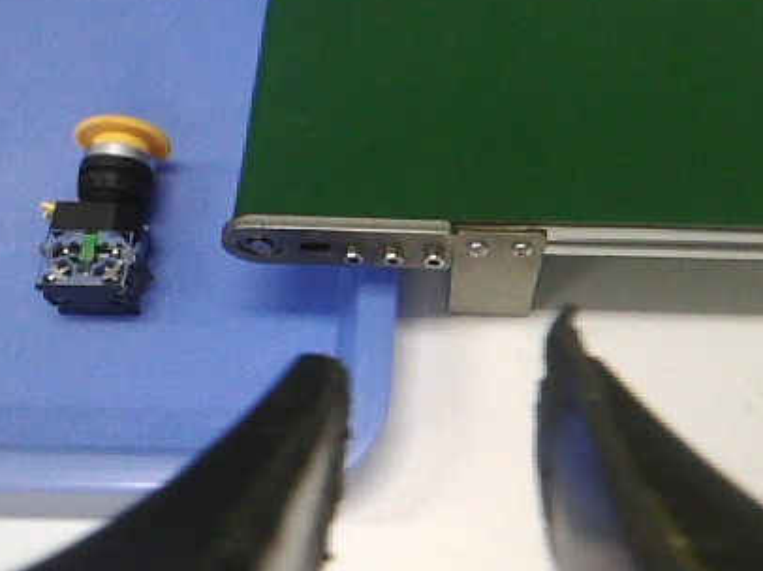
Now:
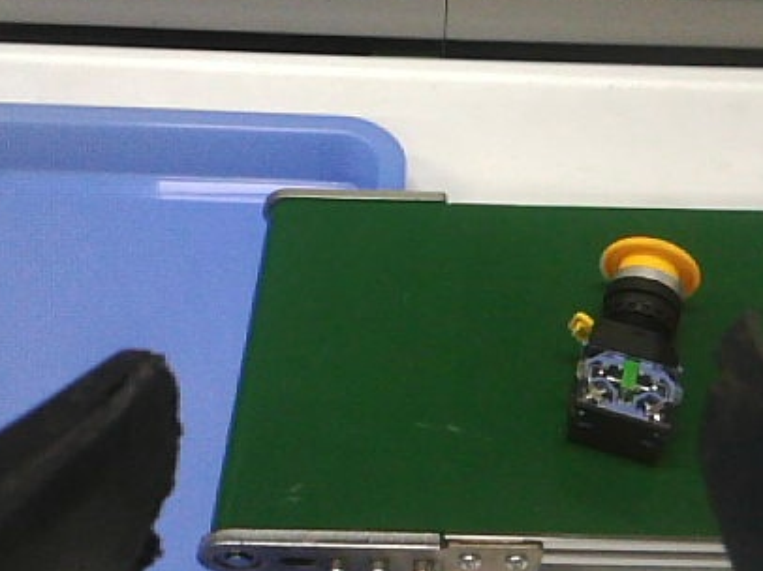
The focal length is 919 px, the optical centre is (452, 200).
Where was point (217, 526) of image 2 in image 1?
[238, 213]
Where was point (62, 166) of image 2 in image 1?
out of view
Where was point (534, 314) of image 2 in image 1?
[544, 31]
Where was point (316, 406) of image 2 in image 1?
[330, 110]
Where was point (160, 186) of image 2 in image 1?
out of view
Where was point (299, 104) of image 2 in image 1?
out of view
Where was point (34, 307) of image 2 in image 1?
[50, 39]
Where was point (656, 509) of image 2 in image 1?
[657, 201]
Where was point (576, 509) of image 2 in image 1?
[579, 200]
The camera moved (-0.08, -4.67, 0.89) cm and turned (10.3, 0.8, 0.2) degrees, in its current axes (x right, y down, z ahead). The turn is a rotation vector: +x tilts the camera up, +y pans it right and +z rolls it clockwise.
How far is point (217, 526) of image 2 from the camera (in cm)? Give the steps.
Same point in image 1: (238, 213)
Lens distortion: small
Corrected for the turn = (238, 213) rotated by (-10.3, -0.8, -0.2) degrees = (221, 382)
Shift in y = 382 - 526 = -144 px
Pixels from centre = 382 - 200 = 182 px
Depth = (focal length * move down - pixels from centre * move ahead) / shift = (919 * (-4.67) - 182 * 0.89) / (-144) = (-4291.73 - 161.98) / (-144) = -4453.71 / (-144) = 30.9 cm
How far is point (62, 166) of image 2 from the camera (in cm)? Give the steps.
Same point in image 1: out of view, so can't triangulate
Depth ~ 49.3 cm
